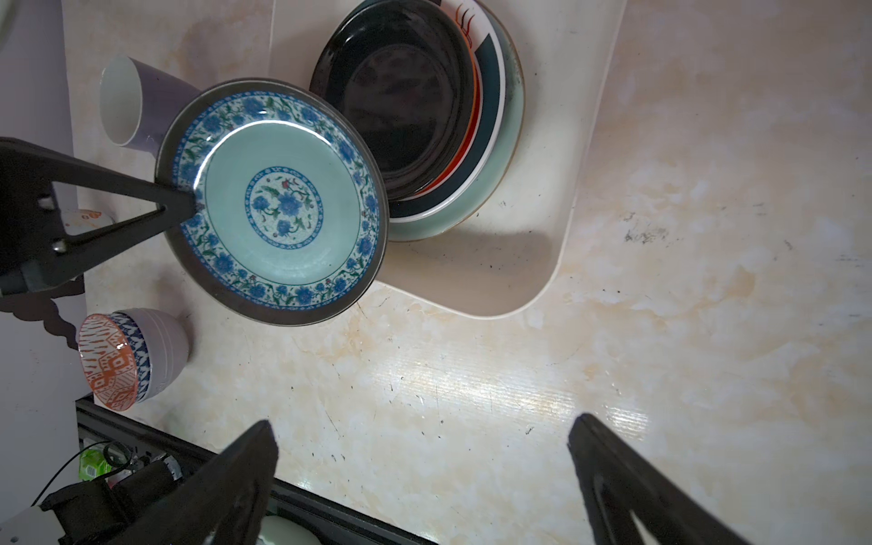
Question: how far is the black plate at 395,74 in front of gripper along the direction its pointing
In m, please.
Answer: 0.235

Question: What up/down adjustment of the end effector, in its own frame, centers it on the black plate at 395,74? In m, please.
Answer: up: 0.102

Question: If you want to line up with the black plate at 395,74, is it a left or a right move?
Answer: left

